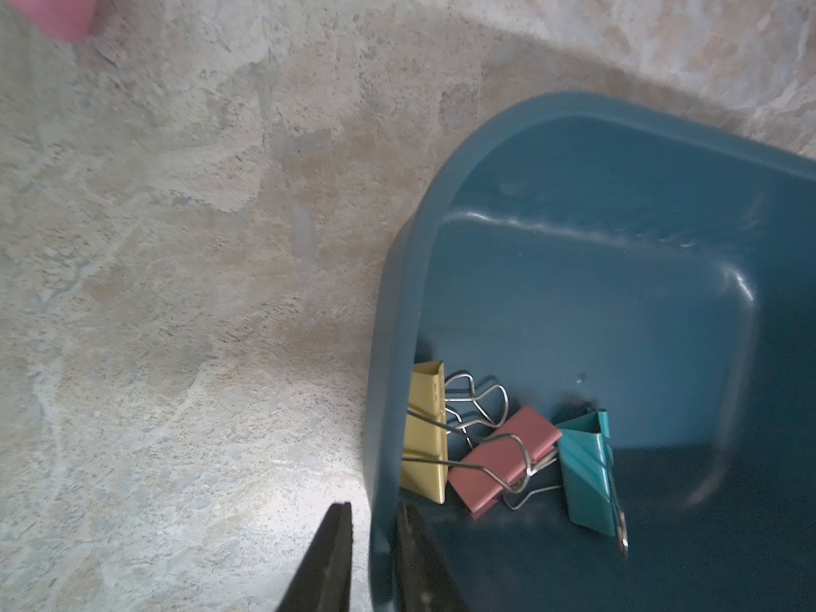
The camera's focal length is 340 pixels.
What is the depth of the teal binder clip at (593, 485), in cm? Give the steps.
Real size ≈ 2.4 cm
Opposite edges: (564, 490), (614, 482)
Size in pixels = √((614 − 564)² + (490 − 482)²) = 51 px
Distance from the camera = focal length × real size ÷ size in pixels = 340 × 2.4 ÷ 51 = 16.0 cm
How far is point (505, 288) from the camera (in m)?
0.15
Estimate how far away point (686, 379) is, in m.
0.19
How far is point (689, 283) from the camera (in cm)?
17.8
